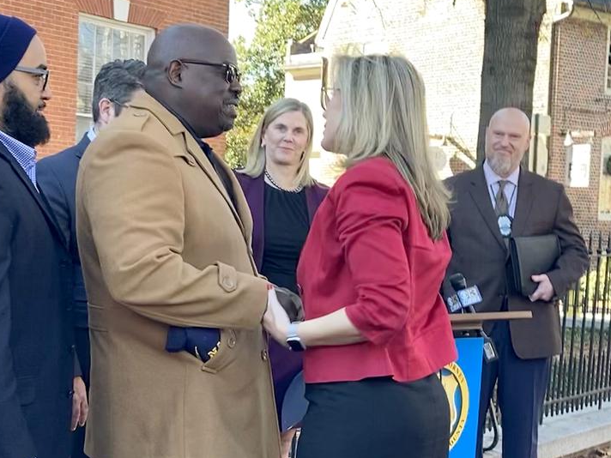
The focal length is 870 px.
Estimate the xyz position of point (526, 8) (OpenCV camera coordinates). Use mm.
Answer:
(1873, -1874, 7394)

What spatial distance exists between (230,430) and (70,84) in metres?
11.3

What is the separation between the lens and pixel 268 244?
423cm

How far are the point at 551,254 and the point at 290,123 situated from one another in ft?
5.34

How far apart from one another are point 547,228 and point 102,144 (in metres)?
3.23

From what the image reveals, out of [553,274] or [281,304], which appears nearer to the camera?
[281,304]

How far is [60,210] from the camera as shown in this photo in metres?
3.38

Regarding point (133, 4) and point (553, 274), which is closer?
point (553, 274)

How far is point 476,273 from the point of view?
4.83 m

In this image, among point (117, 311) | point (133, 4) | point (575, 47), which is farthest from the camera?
point (575, 47)

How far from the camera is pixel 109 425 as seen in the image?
2.46 metres

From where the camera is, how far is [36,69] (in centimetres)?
256

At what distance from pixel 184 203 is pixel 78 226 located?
0.36 meters

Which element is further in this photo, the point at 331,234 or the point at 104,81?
the point at 104,81

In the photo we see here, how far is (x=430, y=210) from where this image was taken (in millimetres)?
2806

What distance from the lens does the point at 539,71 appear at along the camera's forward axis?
927 inches

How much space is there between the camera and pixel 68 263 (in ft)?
8.87

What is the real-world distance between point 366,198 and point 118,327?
829 millimetres

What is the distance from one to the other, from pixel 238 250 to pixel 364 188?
43 cm

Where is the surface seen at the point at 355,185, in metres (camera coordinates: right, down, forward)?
(0.15, -0.13, 2.66)

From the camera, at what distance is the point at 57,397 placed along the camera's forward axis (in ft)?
8.33

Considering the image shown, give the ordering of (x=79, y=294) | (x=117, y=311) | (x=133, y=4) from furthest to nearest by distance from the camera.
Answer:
1. (x=133, y=4)
2. (x=79, y=294)
3. (x=117, y=311)

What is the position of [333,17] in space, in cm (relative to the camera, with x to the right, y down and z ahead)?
(93, -709, 2905)
